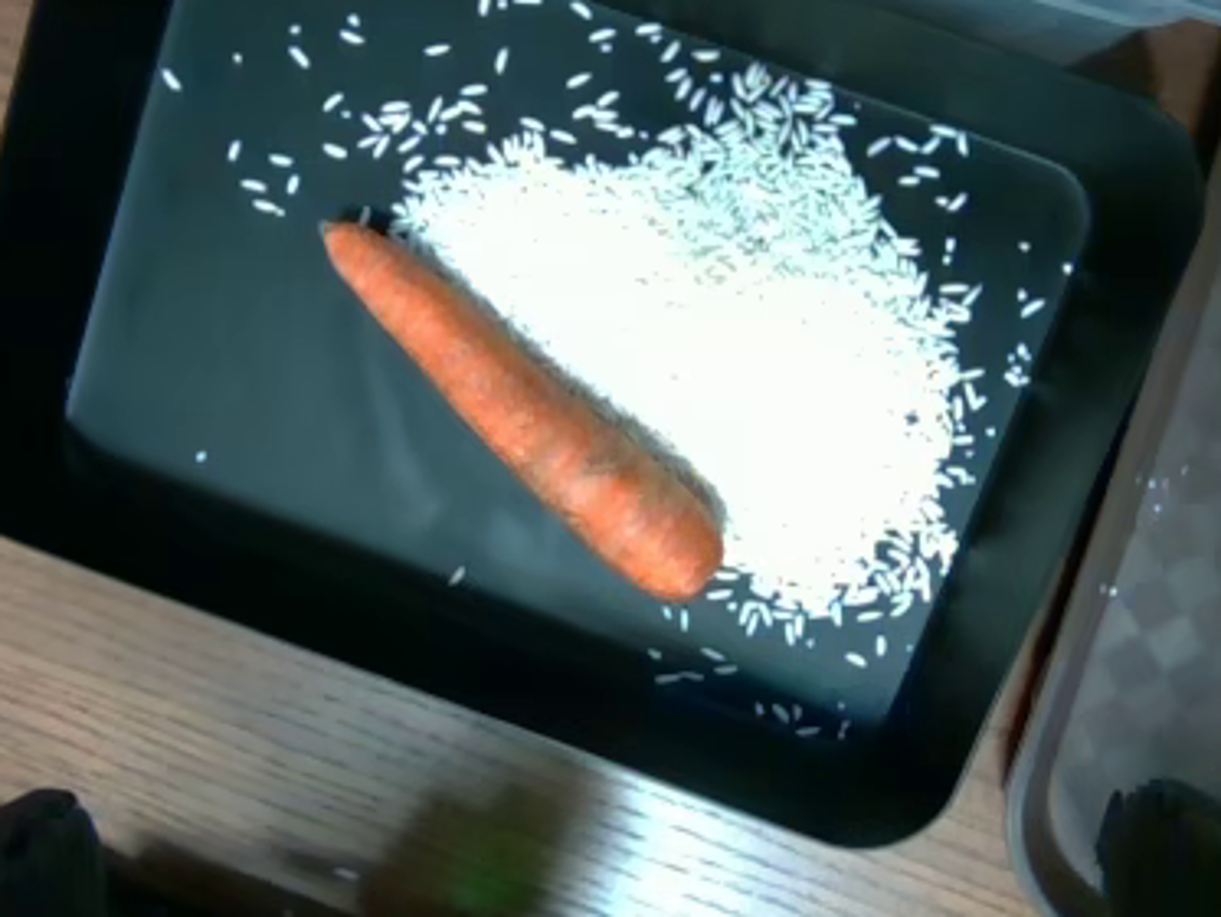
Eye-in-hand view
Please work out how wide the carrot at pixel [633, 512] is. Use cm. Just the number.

2.4

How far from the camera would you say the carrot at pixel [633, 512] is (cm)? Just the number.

26.7

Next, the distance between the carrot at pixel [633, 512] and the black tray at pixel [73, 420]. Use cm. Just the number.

16.5

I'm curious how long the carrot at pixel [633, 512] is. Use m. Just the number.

0.134

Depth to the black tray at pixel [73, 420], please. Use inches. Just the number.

12.0

